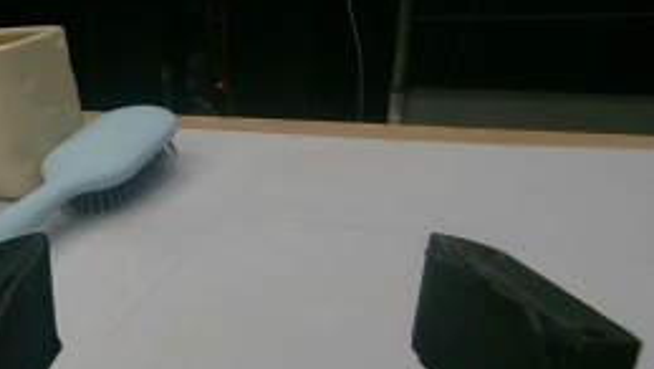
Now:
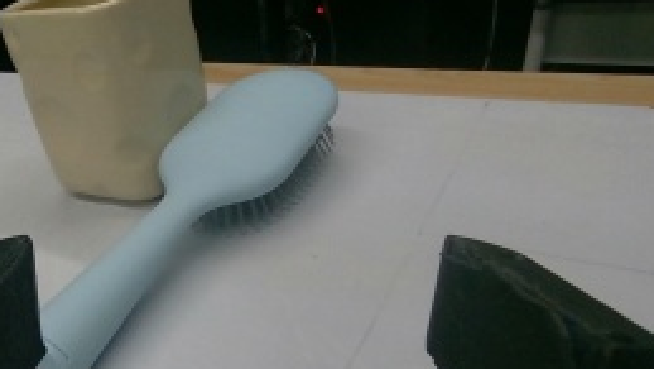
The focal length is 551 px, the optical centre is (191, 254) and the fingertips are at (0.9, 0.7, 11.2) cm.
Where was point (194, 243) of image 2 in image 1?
[65, 222]
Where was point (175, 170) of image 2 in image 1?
[52, 167]
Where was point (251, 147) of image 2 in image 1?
[107, 152]
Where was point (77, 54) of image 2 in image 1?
out of view
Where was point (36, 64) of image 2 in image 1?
out of view
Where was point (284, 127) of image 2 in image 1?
[132, 140]
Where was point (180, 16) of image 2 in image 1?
[60, 63]
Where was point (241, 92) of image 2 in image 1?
[107, 119]
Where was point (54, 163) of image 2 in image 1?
out of view
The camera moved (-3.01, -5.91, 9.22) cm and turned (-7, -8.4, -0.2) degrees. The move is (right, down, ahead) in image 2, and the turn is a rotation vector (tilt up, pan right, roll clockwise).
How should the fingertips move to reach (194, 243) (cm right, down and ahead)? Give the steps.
Match in image 1: (65, 222)
Lens distortion: small
With the camera's turn undone = (65, 222) rotated by (7, 8.4, 0.2) degrees = (147, 155)
Disparity in y = 155 - 243 = -88 px
Pixels from centre = 155 - 254 = -99 px
Depth = (focal length · move down - pixels from centre · move ahead) / disparity = (551 · (-5.91) - (-99) · 9.22) / (-88) = (-3256.41 - (-912.78)) / (-88) = -2343.63 / (-88) = 26.6 cm
Right of the camera = (x - centre x) · depth / focal length = (194 - 191) · 26.6 / 551 = 0.1 cm
Down from the camera = (y - centre y) · depth / focal length = (243 - 254) · 26.6 / 551 = -0.5 cm
Offset = (right, down, depth) - fingertips = (0.1, -0.5, 26.6) - (0.9, 0.7, 11.2) = (-0.8, -1.2, 15.4) cm
Is that point where the fingertips would close? no
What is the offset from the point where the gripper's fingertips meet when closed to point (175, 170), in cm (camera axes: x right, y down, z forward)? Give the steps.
Match in image 1: (52, 167)
Lens distortion: small
With the camera's turn undone = (52, 167) rotated by (7, 8.4, 0.2) degrees = (133, 99)
Disparity in y = 99 - 170 = -71 px
Pixels from centre = 99 - 254 = -155 px
Depth = (focal length · move down - pixels from centre · move ahead) / disparity = (551 · (-5.91) - (-155) · 9.22) / (-71) = (-3256.41 - (-1429.1)) / (-71) = -1827.31 / (-71) = 25.7 cm
Right of the camera = (x - centre x) · depth / focal length = (175 - 191) · 25.7 / 551 = -0.7 cm
Down from the camera = (y - centre y) · depth / focal length = (170 - 254) · 25.7 / 551 = -3.9 cm
Offset = (right, down, depth) - fingertips = (-0.7, -3.9, 25.7) - (0.9, 0.7, 11.2) = (-1.6, -4.6, 14.5) cm
Is that point where the fingertips would close? no
